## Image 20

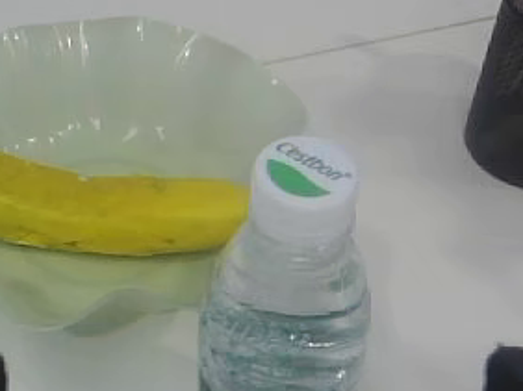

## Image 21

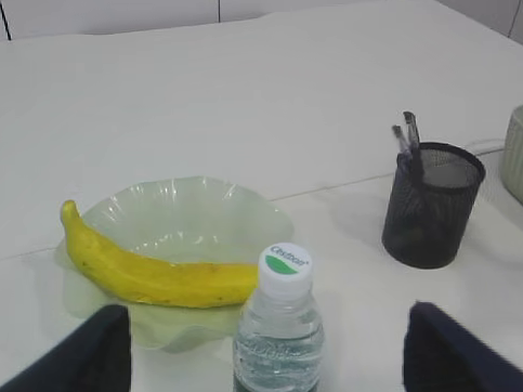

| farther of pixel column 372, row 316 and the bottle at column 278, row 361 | pixel column 372, row 316 |
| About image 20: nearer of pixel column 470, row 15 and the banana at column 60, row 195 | banana at column 60, row 195 |
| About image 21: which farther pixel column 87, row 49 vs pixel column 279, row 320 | pixel column 87, row 49 |
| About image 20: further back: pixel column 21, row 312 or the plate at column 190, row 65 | plate at column 190, row 65 |
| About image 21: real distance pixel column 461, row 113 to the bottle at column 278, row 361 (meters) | 0.630 |
